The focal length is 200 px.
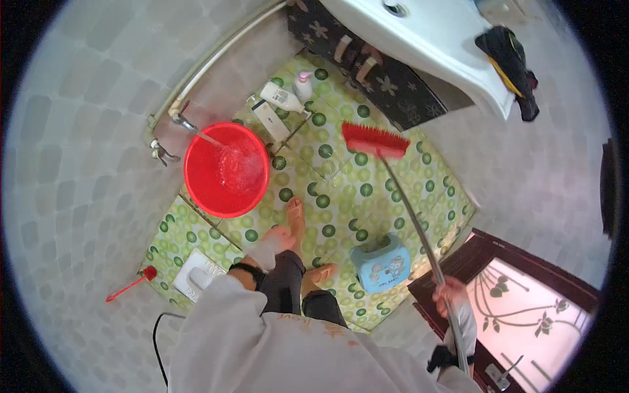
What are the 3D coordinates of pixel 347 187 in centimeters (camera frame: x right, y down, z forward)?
(20.2, -1.8, 105.6)

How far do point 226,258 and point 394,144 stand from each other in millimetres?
1160

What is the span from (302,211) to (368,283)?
530 millimetres

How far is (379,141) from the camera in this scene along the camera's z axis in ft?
3.366

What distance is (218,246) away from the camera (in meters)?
1.047

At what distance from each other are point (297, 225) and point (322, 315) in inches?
18.50

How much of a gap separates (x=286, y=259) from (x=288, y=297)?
0.441 feet

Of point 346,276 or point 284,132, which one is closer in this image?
point 284,132

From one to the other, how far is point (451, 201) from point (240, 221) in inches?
52.98

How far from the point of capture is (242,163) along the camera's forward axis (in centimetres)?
94.6

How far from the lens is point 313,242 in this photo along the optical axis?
3.577 ft

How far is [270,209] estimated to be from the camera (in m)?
1.053

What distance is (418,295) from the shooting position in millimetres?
957

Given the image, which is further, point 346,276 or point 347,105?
point 346,276

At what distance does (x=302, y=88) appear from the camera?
2.645ft

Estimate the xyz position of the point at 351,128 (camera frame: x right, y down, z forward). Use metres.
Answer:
(0.221, -0.331, 1.010)

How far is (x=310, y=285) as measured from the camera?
39.34 inches

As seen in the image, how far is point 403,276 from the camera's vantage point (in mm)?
987

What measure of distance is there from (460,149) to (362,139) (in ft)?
1.826

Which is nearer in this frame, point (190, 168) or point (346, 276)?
point (190, 168)

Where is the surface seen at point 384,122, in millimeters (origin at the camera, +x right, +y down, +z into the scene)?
(409, -373, 1003)
